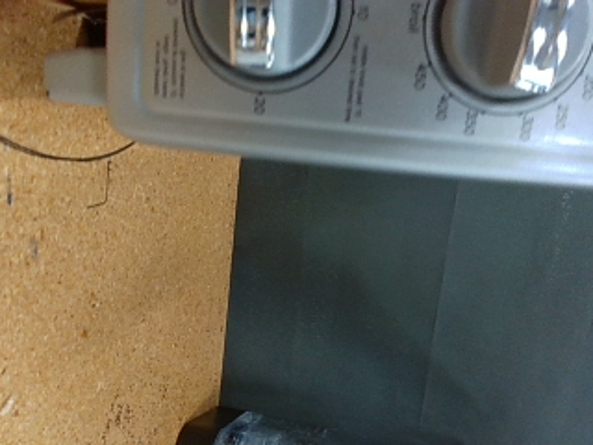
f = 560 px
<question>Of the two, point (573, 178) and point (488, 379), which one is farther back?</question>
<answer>Point (488, 379) is the more distant one.</answer>
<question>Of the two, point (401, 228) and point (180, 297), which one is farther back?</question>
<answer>Point (401, 228) is the more distant one.</answer>
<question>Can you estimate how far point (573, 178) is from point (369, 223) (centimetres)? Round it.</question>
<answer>35 centimeters or so.</answer>
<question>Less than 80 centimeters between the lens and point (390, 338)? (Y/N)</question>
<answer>Y</answer>
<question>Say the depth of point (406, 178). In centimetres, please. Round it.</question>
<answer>Approximately 49 centimeters.</answer>
